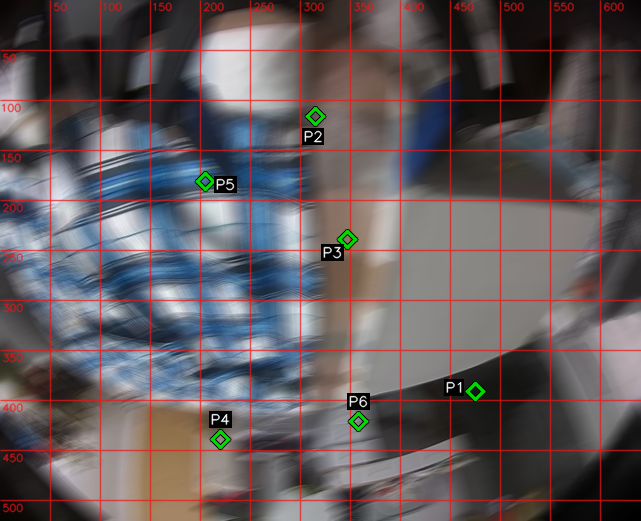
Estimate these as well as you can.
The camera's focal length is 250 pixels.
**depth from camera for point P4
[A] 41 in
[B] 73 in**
A

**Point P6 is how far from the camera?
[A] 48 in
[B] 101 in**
A

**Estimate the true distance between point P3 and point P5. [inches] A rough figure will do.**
5 in

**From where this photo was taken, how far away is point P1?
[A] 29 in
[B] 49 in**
B

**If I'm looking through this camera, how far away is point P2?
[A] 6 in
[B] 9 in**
A

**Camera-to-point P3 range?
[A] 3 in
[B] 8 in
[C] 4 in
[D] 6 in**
B

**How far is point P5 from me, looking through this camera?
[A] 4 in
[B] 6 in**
B

